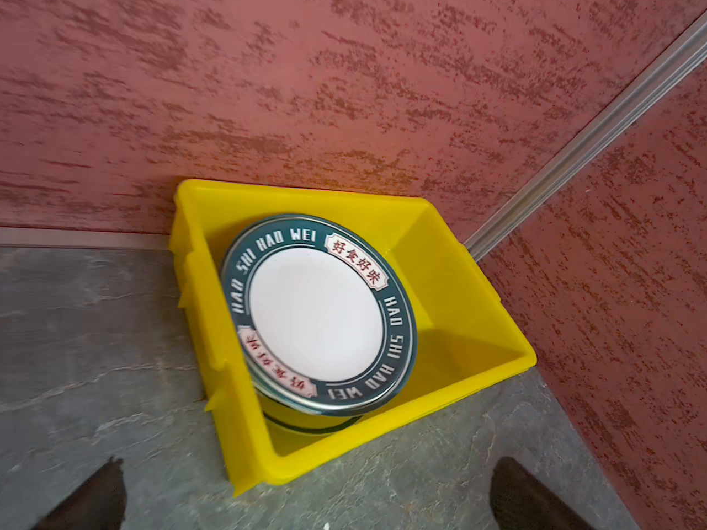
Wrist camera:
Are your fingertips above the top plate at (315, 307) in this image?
no
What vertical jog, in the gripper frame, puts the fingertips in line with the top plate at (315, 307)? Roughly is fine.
down 11 cm
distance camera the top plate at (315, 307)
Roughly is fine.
~36 cm
